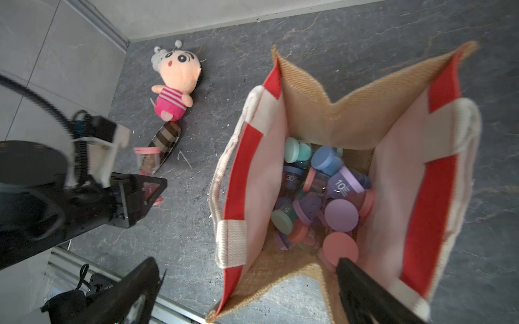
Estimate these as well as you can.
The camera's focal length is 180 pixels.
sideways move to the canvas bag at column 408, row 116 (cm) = 16.0 right
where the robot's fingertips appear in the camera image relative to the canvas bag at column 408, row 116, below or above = below
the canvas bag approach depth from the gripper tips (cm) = 12.5
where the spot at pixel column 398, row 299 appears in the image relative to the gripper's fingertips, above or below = below
